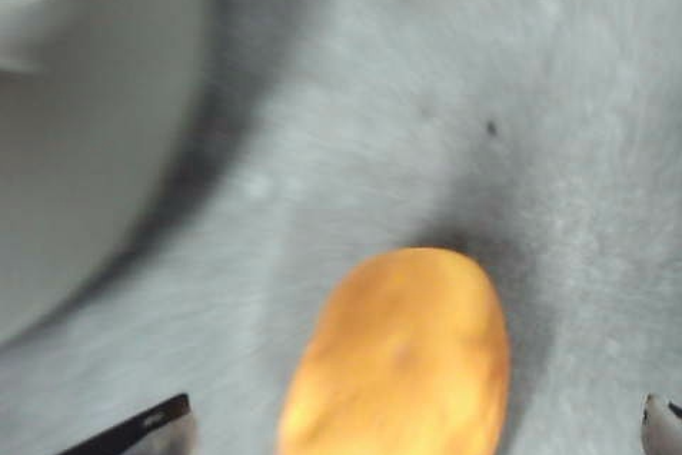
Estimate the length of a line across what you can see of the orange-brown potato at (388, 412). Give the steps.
Actual size ≈ 5.8 cm
Endpoints: (292, 382), (495, 447)
Size in pixels = √((495 - 292)² + (447 - 382)²) = 213 px
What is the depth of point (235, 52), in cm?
24.6
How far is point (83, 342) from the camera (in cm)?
24.4
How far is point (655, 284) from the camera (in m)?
0.21
